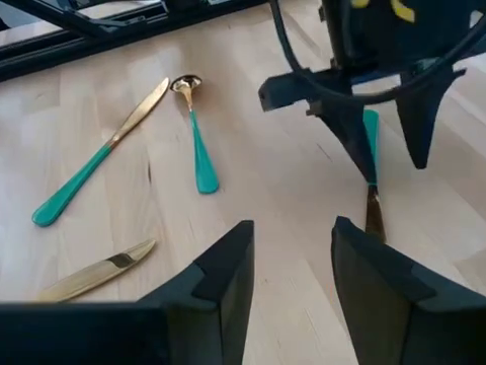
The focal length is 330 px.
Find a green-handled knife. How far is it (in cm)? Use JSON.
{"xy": [46, 214], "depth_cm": 30.1}
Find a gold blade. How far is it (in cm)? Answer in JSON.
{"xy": [145, 106], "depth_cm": 39.2}
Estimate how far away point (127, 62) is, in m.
0.47
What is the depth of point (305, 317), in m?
0.22
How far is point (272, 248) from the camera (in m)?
0.26
